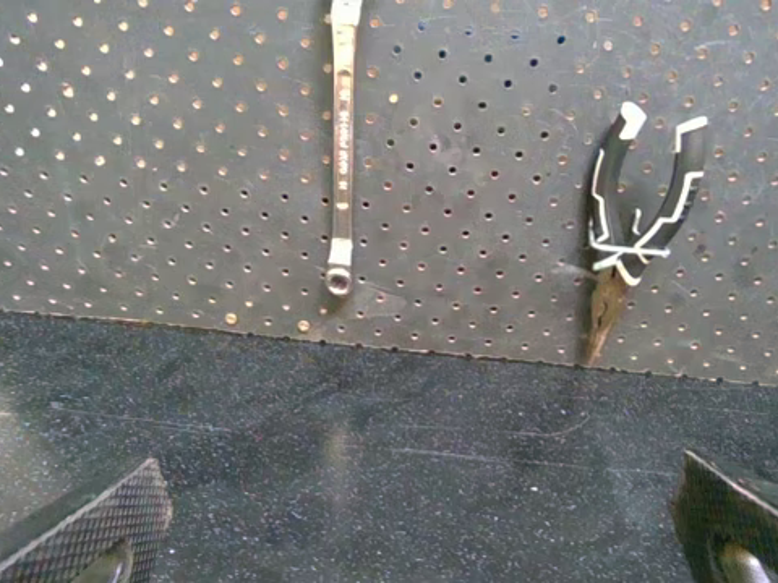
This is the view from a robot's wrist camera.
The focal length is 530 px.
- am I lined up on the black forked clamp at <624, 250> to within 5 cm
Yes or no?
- No.
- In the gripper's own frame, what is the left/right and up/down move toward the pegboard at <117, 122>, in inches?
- 7.7 in left, then 1.0 in up.
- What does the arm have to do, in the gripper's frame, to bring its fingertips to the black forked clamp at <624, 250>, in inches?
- 4.5 in right, then 1.6 in down, then 8.9 in forward.
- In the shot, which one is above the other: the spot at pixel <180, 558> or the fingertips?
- The fingertips.
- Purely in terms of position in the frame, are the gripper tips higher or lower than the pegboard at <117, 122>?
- Lower.
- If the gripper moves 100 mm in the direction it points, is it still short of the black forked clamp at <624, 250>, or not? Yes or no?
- Yes.
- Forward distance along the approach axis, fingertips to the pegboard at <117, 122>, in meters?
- 0.253 m.
